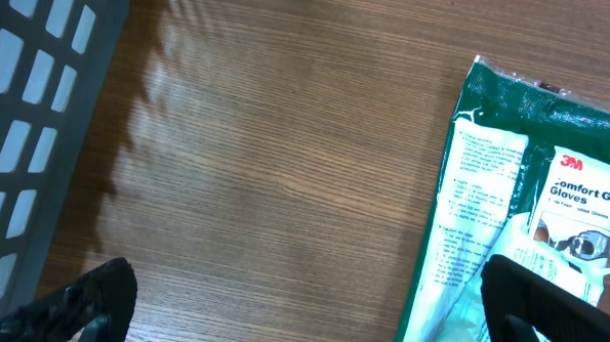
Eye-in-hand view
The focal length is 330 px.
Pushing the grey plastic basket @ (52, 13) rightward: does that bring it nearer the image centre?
yes

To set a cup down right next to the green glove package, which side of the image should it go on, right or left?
right

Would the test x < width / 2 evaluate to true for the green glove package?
no

